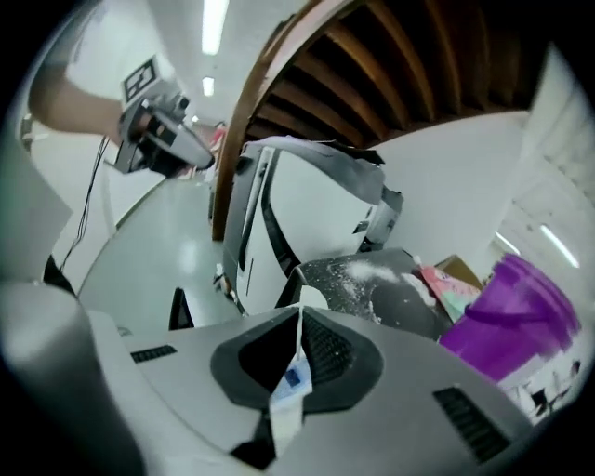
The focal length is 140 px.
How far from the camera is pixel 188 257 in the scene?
1086 mm

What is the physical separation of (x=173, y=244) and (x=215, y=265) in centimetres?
51.5

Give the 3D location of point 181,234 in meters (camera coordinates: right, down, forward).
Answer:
(-1.307, -0.039, 1.262)

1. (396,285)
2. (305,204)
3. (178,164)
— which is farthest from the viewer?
(305,204)

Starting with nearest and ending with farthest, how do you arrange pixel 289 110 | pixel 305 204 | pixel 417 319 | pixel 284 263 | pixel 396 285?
pixel 417 319, pixel 396 285, pixel 305 204, pixel 284 263, pixel 289 110

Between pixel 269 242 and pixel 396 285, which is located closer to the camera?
pixel 396 285

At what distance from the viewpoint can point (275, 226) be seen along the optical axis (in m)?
0.472

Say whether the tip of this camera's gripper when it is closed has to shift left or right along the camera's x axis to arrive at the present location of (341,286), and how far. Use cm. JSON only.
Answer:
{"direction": "right", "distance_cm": 6.6}

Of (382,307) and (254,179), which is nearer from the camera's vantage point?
(382,307)

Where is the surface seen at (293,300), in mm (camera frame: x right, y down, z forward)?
(-13, 103, 220)

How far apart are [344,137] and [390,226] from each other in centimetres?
104.4

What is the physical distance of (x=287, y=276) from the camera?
48.4 centimetres

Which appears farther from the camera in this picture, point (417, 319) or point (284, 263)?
point (284, 263)

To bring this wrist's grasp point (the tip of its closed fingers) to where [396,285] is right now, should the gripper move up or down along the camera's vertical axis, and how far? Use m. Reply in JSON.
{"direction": "down", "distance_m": 0.045}

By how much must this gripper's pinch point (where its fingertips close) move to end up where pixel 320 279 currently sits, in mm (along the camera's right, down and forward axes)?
(34, 6, 89)

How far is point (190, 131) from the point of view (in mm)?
125

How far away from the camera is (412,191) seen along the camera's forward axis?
1.106 meters

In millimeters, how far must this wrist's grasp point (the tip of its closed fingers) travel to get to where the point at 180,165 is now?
240

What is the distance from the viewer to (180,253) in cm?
107.6

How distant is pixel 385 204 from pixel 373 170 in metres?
0.576

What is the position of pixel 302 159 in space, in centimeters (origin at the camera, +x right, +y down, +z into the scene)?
(0.4, -23.0, 37.6)

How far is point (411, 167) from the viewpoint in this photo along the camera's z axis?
3.518ft

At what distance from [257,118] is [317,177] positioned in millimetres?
1238

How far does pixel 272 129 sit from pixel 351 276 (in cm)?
163.4

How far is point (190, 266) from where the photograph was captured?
1.019 metres

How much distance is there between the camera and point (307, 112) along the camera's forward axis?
0.960m

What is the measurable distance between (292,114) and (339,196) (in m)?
1.278
